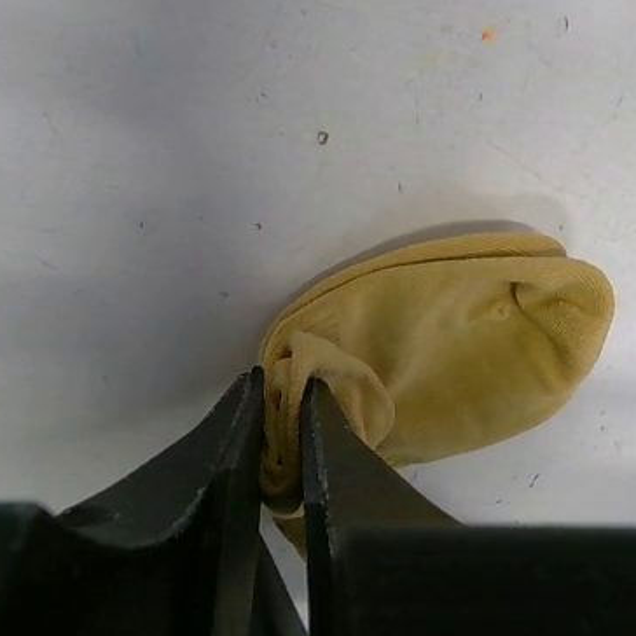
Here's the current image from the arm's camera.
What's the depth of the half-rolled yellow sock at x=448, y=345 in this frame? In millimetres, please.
The half-rolled yellow sock at x=448, y=345 sits about 173 mm away.
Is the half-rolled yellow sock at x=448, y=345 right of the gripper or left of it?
The half-rolled yellow sock at x=448, y=345? right.
